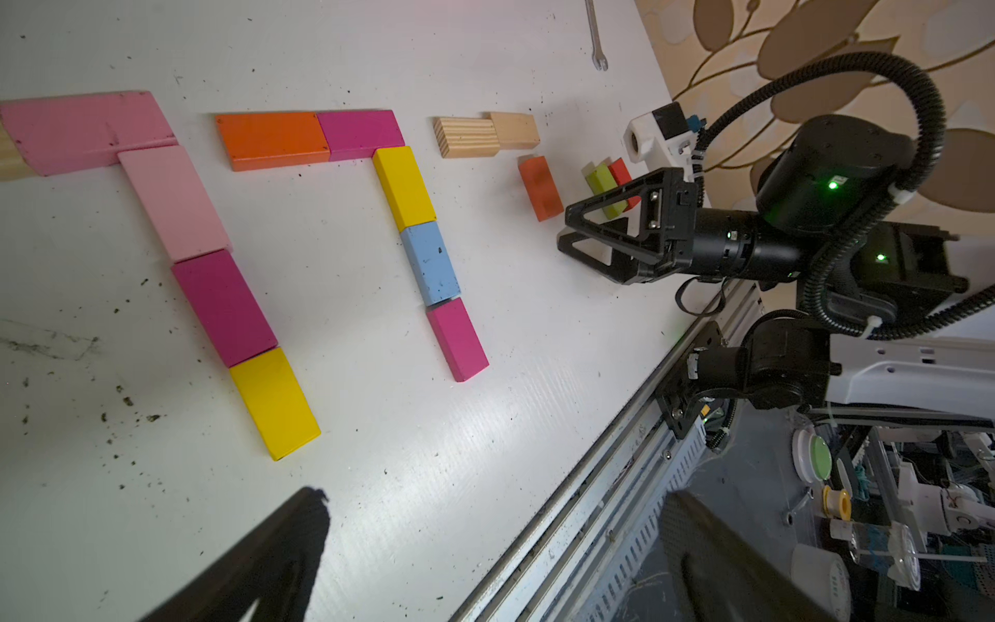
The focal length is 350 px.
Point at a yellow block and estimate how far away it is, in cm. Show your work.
Pixel: (264, 379)
Edges: (254, 357), (299, 447)
Size in pixels = sqrt((299 - 254)^2 + (447 - 357)^2) = 101 px
Real size ≈ 5.7 cm
Depth = focal length * real size / size in pixels = 350 * 5.7 / 101 = 19.8 cm
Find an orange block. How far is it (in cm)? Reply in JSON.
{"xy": [267, 139], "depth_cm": 22.8}
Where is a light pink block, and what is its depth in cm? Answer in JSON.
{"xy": [84, 130], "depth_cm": 18.1}
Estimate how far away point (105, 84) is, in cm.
19.9
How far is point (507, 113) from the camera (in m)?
0.355
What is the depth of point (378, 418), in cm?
25.0
